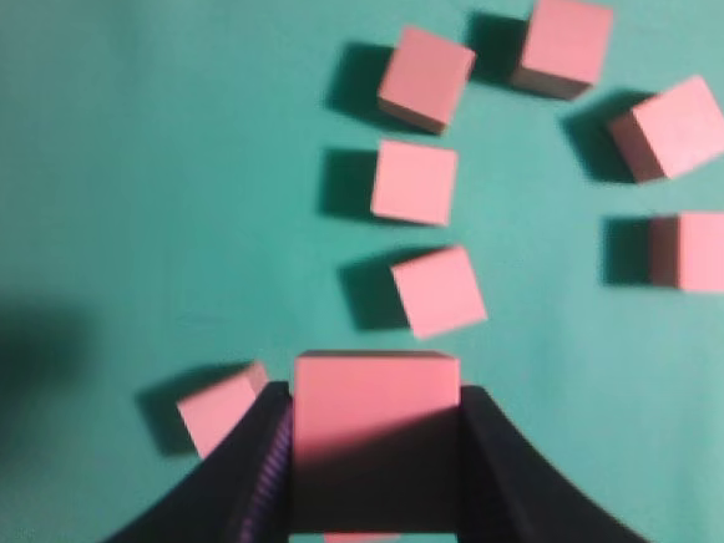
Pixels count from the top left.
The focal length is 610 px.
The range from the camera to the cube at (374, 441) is 4.3 in.
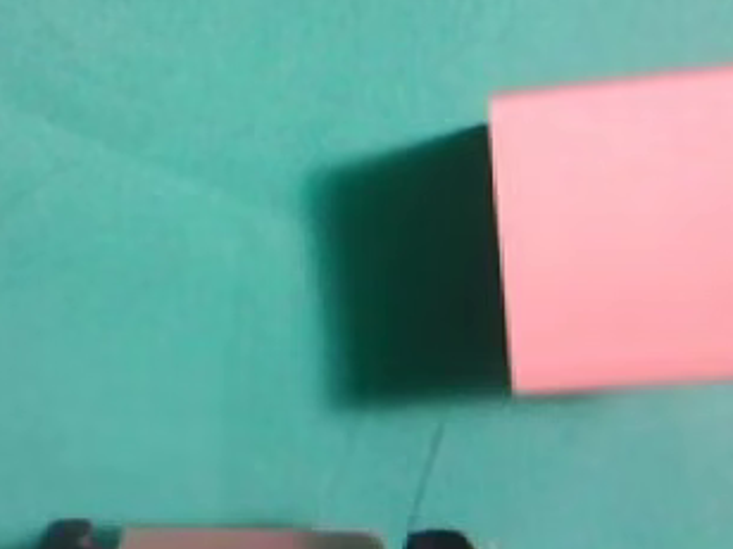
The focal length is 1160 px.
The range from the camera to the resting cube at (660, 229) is 4.6 in.
